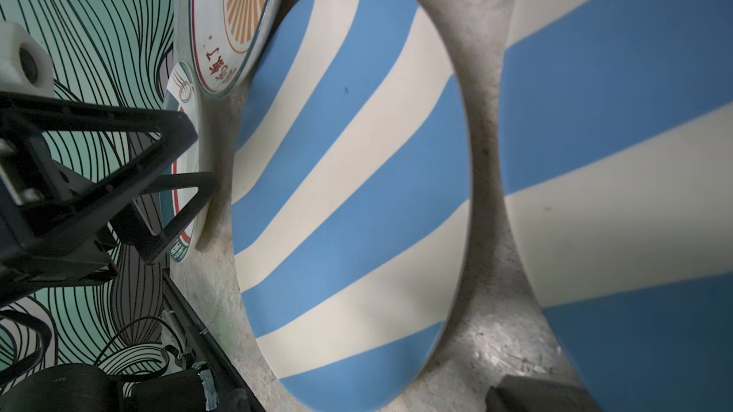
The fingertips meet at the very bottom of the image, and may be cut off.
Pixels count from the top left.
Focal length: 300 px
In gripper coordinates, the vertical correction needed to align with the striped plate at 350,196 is 0.039 m up.
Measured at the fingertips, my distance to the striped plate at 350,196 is 0.083 m.
